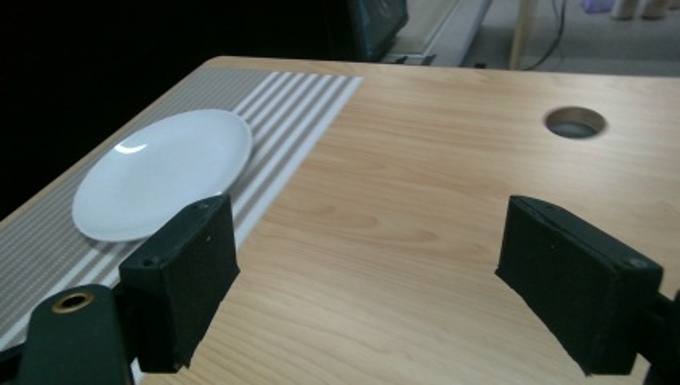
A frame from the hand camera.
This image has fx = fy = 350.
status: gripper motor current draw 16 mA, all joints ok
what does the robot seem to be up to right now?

its gripper is open and empty over the table, maybe about to set or clear it, but the exact task isn't clear.

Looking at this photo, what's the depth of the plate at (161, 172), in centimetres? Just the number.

40.0

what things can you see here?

a white plate on a striped grey and white placemat, a wooden table with a round hole in it, and the gripper's two dark fingers.

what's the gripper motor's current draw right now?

16 mA

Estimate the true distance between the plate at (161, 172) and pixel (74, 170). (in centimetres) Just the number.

14.5

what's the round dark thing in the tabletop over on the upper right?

a round hole in the table

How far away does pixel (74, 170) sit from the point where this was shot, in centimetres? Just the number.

44.7

